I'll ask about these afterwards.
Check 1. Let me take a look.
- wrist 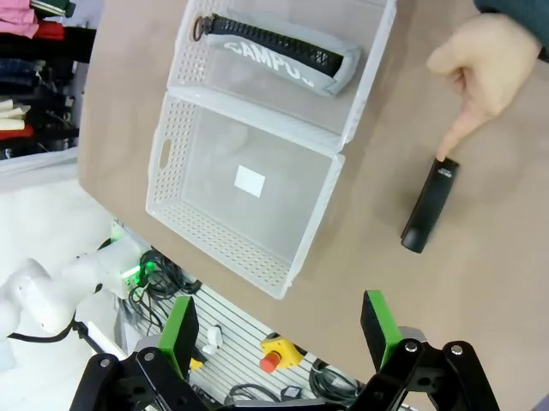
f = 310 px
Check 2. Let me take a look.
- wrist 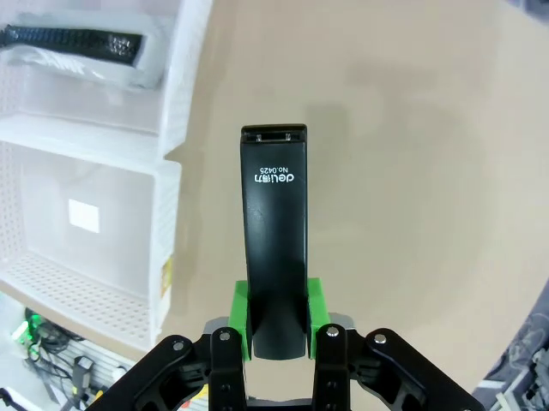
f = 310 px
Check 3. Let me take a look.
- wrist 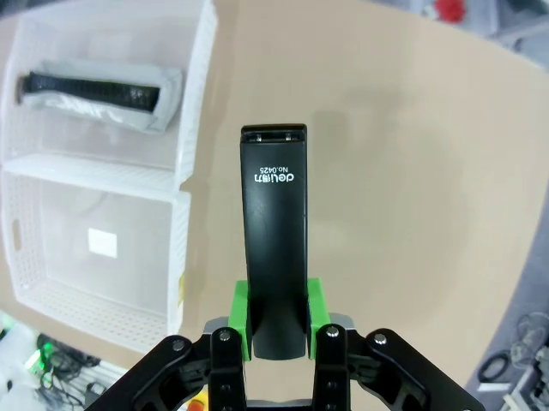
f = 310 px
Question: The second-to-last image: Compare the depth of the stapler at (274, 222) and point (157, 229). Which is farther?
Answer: From the camera's viewpoint, the farther of the stapler at (274, 222) and point (157, 229) is point (157, 229).

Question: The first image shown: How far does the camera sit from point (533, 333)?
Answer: The distance from the camera to point (533, 333) is 12.1 inches.

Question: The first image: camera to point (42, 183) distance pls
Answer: From where the picture was taken, point (42, 183) is about 54.5 inches away.

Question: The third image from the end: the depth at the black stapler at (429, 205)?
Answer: The estimated depth of the black stapler at (429, 205) from the camera is 12.7 inches.

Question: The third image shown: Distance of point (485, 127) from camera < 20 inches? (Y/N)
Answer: Y

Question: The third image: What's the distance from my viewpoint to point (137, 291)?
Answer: The estimated depth of point (137, 291) from the camera is 16.2 inches.

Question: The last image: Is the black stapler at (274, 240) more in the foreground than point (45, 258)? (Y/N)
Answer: Y

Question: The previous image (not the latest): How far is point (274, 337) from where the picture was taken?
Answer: The camera's distance to point (274, 337) comes out to 5.2 inches.

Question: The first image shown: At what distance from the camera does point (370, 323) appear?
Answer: The camera sees point (370, 323) at a depth of 4.8 inches.

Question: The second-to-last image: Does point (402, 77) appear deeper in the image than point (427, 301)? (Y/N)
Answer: N

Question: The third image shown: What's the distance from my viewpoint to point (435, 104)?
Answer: From the lens, point (435, 104) is about 12.7 inches away.

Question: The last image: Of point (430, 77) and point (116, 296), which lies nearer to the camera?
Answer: When point (430, 77) and point (116, 296) are compared by distance to the camera, the closer is point (430, 77).

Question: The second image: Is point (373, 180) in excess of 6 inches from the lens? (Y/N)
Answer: Y

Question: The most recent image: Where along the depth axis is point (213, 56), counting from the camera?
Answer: The depth of point (213, 56) is 13.0 inches.

